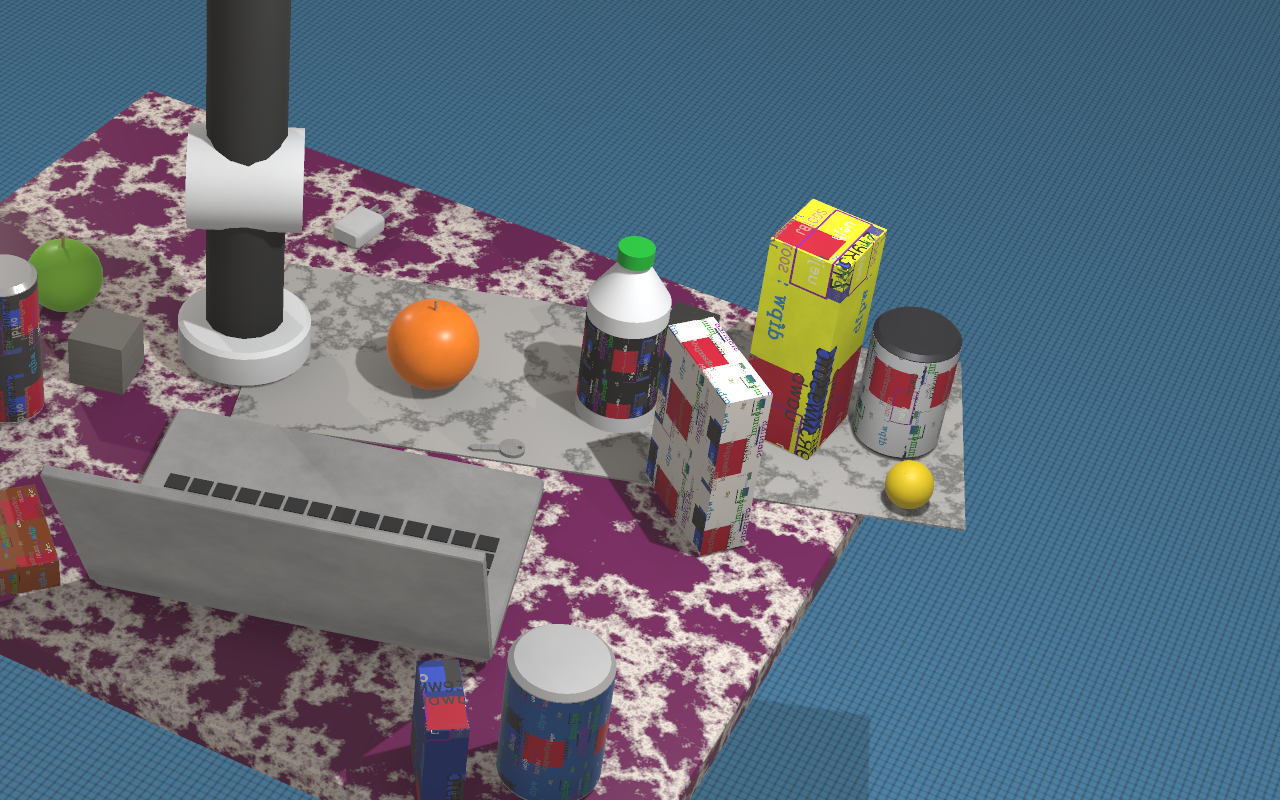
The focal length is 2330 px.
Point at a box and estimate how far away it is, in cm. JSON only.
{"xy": [707, 435], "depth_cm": 177.3}
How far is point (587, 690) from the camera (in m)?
1.551
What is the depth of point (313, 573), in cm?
162.0
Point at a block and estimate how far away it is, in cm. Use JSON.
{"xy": [106, 350], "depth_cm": 187.9}
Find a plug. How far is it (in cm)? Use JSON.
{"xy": [360, 226], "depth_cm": 209.6}
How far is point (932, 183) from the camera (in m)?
3.833
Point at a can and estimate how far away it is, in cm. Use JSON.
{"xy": [906, 382], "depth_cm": 189.7}
